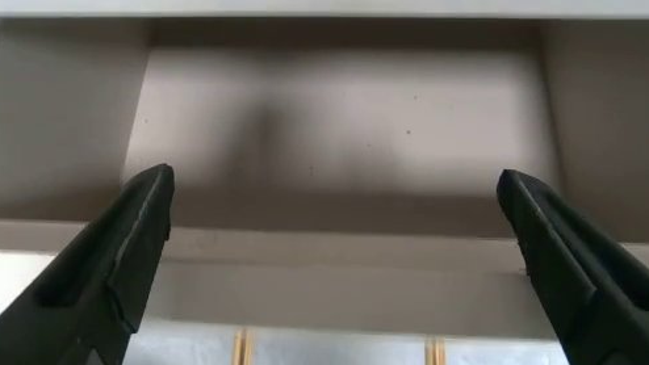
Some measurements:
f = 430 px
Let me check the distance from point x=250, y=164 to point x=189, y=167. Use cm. That's roughly 4.2 cm.
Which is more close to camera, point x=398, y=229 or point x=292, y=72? Point x=398, y=229 is closer.
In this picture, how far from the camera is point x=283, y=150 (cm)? I'd say 31.5 cm.
